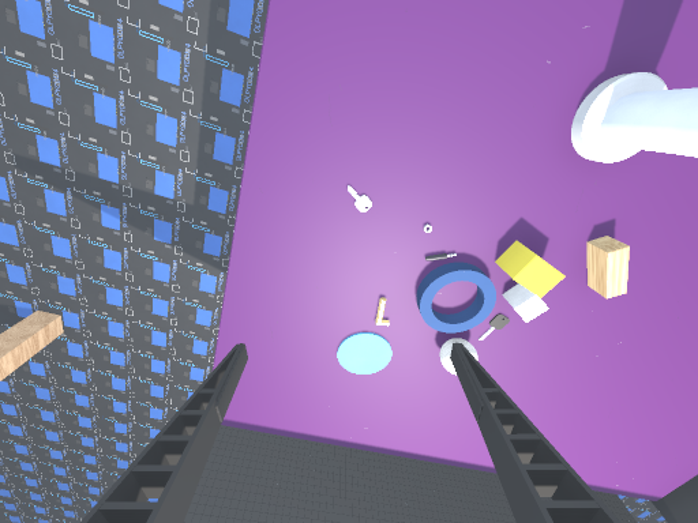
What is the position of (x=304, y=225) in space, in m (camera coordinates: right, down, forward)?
(-0.059, -0.048, 0.387)

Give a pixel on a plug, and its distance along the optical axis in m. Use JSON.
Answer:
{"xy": [439, 256], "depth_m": 0.404}

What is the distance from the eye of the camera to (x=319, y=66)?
12.08 inches

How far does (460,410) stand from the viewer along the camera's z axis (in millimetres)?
565

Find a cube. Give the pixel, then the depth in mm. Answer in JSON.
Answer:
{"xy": [525, 303], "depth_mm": 407}

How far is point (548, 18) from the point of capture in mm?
292

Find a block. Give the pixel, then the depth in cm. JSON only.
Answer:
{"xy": [529, 270], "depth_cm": 36.6}

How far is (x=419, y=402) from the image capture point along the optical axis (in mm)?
552

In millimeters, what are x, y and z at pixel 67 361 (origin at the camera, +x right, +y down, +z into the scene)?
(-1285, 457, 1322)

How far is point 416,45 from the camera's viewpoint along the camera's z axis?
11.82 inches

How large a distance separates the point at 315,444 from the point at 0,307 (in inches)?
57.07

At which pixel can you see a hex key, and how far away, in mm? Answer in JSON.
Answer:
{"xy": [381, 312], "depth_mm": 444}

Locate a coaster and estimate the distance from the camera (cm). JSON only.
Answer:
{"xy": [364, 353], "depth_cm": 48.8}

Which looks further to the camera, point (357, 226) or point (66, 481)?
point (66, 481)

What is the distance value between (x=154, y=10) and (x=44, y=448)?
7.360 ft

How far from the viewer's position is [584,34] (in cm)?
29.9

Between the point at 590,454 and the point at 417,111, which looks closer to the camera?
the point at 417,111

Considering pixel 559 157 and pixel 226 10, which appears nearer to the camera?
pixel 559 157

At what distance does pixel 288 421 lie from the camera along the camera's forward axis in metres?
0.571

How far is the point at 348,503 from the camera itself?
0.608 metres

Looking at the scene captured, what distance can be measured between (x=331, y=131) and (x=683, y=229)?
0.497 metres

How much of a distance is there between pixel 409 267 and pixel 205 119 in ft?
2.727
